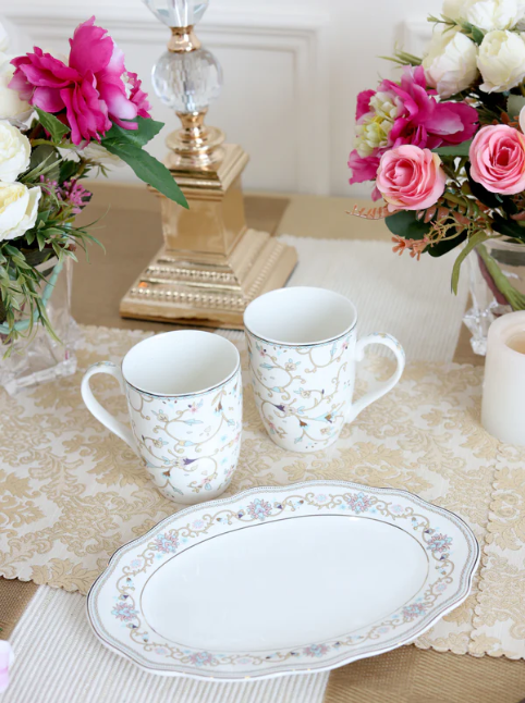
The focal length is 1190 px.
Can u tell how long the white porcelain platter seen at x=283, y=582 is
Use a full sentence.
Based on the photo, the length of the white porcelain platter seen at x=283, y=582 is estimated at 25.3 centimetres.
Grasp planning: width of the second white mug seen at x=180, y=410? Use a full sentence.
In reality, the second white mug seen at x=180, y=410 is 9.3 centimetres wide.
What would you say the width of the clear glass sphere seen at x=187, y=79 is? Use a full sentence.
The clear glass sphere seen at x=187, y=79 has a width of 5.6 centimetres.
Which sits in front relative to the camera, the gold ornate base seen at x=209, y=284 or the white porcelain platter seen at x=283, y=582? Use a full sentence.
Of the white porcelain platter seen at x=283, y=582 and the gold ornate base seen at x=209, y=284, the one nearer the lens is the white porcelain platter.
